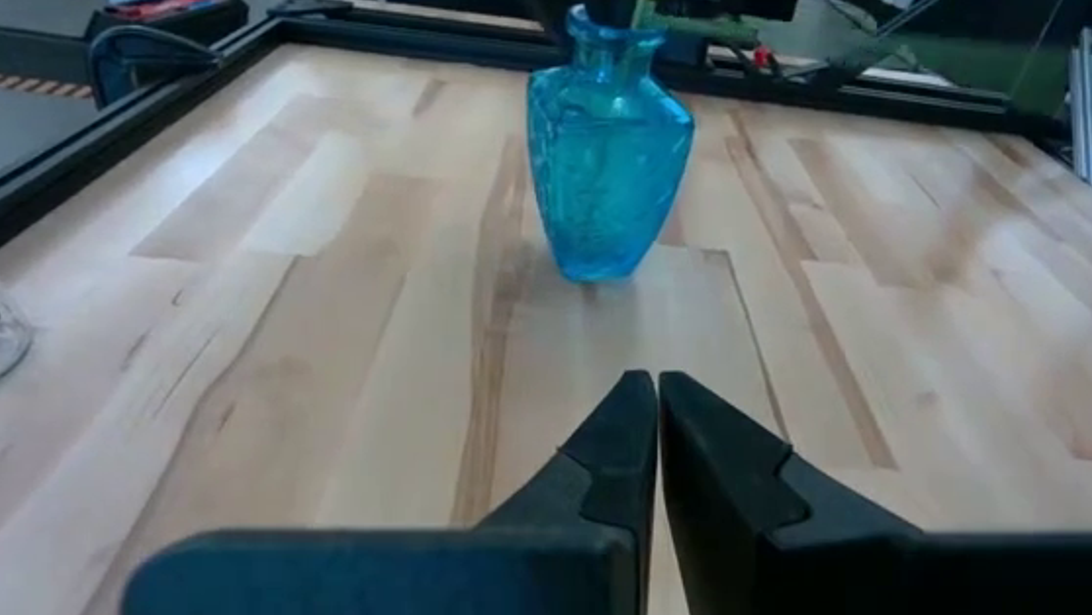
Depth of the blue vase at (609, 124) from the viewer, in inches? 10.5 inches
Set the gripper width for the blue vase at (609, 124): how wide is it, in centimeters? 7.3 centimeters
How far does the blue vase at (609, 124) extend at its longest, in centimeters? 11.9 centimeters
